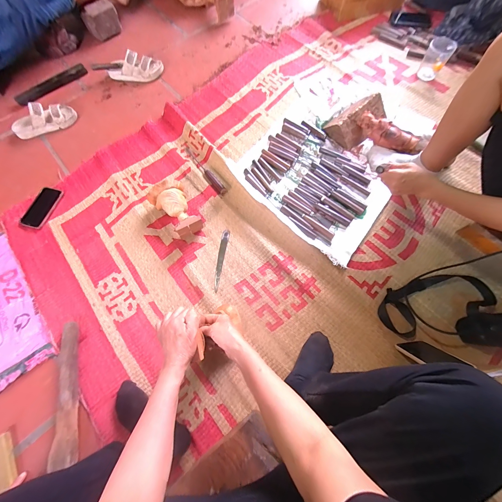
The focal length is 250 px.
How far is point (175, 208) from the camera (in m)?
0.729
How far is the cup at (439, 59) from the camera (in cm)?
92.6
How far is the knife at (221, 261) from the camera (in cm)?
75.6
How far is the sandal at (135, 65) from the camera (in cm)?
101.5
